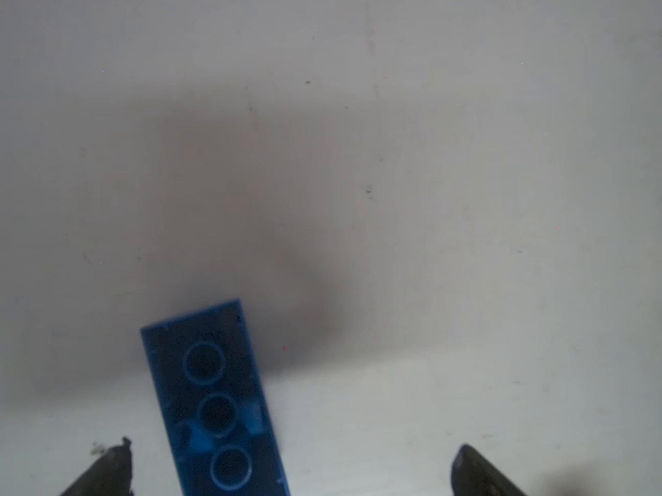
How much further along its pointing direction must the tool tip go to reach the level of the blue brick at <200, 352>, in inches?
1.0 in.
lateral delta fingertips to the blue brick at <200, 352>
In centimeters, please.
2.8 cm to the left.
